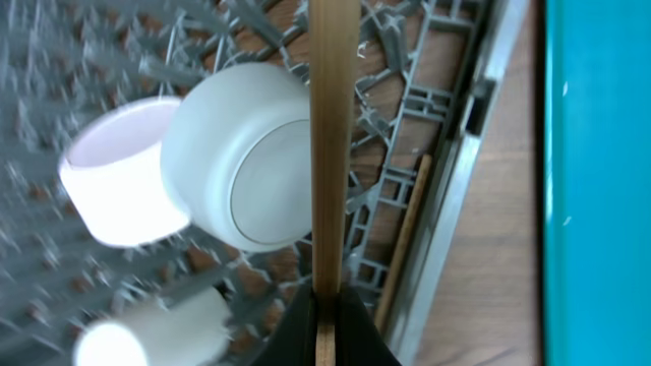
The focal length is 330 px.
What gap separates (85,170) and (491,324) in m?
0.305

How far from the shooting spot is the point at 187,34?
11.91 inches

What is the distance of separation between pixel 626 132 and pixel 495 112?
8.7 centimetres

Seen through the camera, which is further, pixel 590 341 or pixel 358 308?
pixel 590 341

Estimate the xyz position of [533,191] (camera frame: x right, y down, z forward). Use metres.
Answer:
(0.158, 0.006, 0.250)

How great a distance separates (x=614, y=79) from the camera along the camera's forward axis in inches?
9.11

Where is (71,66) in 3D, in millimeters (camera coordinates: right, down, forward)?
(-259, -120, 332)

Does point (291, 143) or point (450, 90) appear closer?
point (291, 143)

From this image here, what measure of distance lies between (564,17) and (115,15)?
1.277 feet

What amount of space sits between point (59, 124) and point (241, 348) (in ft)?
0.944

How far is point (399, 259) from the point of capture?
261 millimetres

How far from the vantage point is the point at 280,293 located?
0.977ft

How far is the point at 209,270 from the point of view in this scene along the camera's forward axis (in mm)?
298

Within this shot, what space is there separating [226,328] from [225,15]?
0.268 meters

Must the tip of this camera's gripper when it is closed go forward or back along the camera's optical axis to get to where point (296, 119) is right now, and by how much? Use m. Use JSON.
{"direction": "forward", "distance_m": 0.064}

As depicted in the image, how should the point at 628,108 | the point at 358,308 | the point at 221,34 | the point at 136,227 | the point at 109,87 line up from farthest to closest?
the point at 109,87 → the point at 221,34 → the point at 628,108 → the point at 136,227 → the point at 358,308

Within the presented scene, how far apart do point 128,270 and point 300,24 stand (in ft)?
0.931

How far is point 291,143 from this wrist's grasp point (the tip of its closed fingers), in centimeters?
8.9

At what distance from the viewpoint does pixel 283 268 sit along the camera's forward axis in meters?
0.298

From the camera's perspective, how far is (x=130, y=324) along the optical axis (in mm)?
234

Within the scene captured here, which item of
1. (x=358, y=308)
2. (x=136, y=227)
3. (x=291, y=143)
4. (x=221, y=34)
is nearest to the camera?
(x=358, y=308)

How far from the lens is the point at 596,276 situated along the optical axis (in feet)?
0.788

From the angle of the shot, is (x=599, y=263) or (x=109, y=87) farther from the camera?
(x=109, y=87)

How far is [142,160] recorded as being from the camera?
0.599ft

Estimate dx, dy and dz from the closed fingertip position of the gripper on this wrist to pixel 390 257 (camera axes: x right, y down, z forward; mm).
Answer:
(54, 27, 179)

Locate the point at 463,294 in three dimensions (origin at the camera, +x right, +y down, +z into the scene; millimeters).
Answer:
(111, 89, 266)

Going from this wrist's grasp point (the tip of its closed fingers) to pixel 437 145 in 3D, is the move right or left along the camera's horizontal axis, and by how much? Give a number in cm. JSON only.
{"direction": "right", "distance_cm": 8.6}
